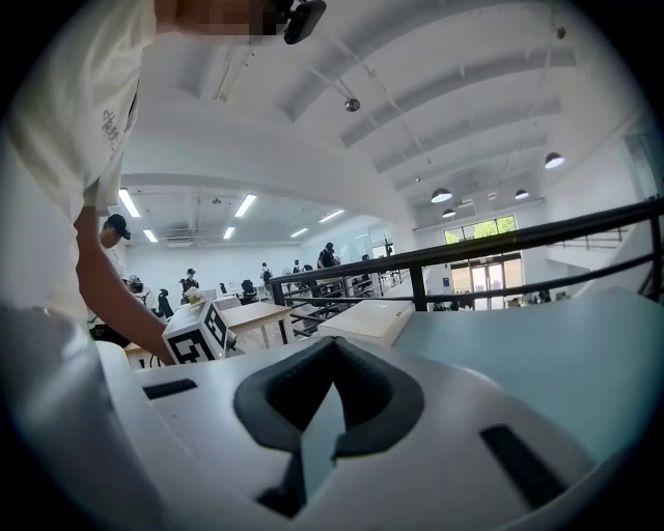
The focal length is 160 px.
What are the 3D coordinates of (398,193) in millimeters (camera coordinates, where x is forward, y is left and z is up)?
(5474, -2438, 2637)

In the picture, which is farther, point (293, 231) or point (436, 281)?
point (436, 281)

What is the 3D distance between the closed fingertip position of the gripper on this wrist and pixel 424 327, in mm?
496

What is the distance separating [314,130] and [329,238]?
141.17 inches

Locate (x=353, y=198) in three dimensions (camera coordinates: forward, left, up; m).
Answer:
(3.129, -0.384, 1.333)

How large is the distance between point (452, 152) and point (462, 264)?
4966 mm

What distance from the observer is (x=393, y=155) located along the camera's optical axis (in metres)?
3.696

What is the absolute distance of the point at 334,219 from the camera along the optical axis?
5533 mm

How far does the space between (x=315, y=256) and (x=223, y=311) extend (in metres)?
4.415

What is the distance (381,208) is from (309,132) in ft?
8.401

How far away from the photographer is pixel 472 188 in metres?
4.235

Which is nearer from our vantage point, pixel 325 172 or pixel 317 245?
pixel 325 172

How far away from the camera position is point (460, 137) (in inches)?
100.68

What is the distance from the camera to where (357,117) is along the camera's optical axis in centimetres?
243.5

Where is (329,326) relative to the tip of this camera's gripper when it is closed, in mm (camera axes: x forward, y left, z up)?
(389, 11, -156)

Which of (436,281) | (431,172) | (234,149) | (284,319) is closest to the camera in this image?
(284,319)

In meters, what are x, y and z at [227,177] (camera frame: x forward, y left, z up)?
(1.387, 1.155, 0.916)

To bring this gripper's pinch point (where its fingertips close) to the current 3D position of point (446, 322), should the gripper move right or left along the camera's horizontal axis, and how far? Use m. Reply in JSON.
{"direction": "right", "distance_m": 0.385}

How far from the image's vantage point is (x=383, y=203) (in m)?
4.220

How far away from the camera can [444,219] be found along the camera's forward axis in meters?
5.326

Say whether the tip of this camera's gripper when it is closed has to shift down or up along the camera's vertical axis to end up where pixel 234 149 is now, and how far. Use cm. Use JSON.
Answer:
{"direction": "up", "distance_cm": 139.2}

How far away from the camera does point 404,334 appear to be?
452 mm

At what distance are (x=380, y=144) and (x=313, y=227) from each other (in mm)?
3459

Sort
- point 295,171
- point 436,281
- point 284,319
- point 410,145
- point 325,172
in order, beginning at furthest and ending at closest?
point 436,281 → point 410,145 → point 325,172 → point 295,171 → point 284,319

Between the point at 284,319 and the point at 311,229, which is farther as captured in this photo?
the point at 311,229

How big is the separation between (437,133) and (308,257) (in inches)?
215.75

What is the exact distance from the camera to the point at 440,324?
1.477 ft
